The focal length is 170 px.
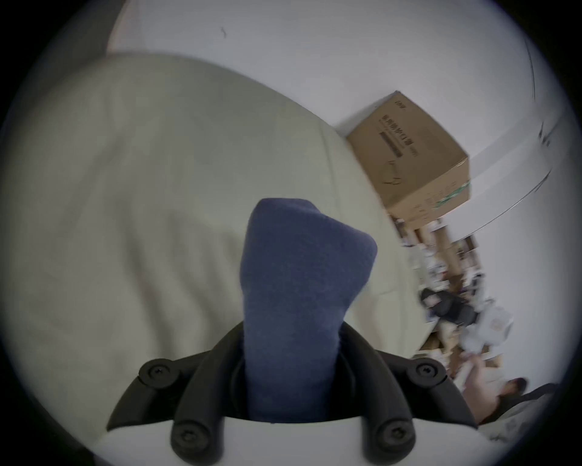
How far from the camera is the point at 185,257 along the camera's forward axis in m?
0.185

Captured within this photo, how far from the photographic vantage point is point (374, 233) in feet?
1.693

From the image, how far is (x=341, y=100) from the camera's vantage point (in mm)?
768

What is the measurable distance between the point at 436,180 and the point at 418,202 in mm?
158

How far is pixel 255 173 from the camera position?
322mm

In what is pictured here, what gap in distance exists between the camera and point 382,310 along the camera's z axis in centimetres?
35.5

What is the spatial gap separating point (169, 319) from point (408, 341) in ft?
1.907

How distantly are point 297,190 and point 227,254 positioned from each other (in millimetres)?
221

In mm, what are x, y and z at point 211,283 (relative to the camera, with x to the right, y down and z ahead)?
(-97, 61, 189)

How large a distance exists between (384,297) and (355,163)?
2.210 ft

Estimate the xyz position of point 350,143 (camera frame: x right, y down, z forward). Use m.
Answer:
(0.384, -0.579, 0.971)

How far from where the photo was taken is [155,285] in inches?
5.90

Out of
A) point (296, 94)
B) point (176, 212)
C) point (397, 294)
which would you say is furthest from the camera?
point (296, 94)

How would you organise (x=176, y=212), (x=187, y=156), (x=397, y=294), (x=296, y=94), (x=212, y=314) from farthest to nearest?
(x=296, y=94) > (x=397, y=294) > (x=187, y=156) > (x=176, y=212) > (x=212, y=314)

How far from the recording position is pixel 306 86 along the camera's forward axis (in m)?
0.683

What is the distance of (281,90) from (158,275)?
954 millimetres

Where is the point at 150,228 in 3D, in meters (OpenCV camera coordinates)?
(-0.177, -0.006, 0.170)

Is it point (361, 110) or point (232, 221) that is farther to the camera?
point (361, 110)

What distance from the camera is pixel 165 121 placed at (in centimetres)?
24.1

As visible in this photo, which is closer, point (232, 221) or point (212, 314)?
point (212, 314)

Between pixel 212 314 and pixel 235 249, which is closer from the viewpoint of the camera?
pixel 212 314

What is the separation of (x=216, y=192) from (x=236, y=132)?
0.665ft

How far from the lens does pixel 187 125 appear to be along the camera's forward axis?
0.275 metres
